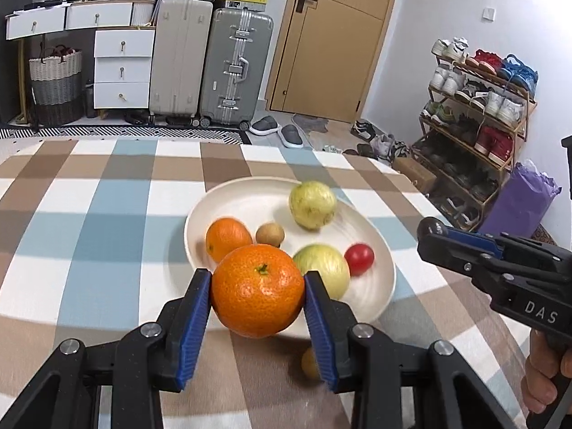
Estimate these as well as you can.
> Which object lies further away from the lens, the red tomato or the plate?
plate
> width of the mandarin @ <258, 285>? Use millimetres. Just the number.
34
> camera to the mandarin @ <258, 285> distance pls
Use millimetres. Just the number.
91
